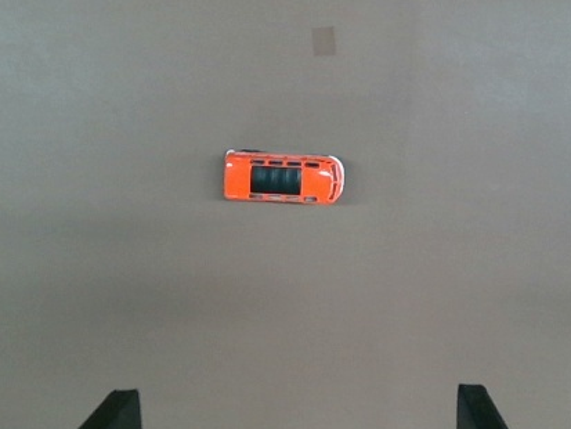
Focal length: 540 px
est. distance the point at column 8, row 190 to the point at column 133, row 144 (metres)	0.147
the point at column 133, row 144 depth estimate (metres)	0.594
the point at column 8, row 190 camera range (metres)	0.612
the point at column 426, row 46 range from camera (metres)	0.552
